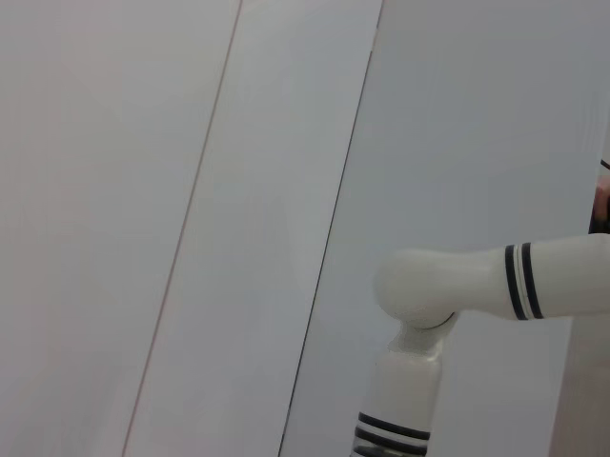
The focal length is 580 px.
Is the white banded arm joint at pixel (448, 286) in excess of 220 mm from the lens? Write 1 for yes and 0 for no.
Answer:
1
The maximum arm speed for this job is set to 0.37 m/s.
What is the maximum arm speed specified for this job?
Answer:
The maximum arm speed is 0.37 m/s.
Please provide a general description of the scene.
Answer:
The view is dominated by pale grey panels divided by thin, slanted seams. A smooth white robotic arm with dark bands enters from the lower right. Part of something dark and reddish is visible at the right edge.
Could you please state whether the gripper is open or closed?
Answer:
No gripper fingers can be clearly seen in this photo, so its state cannot be determined.
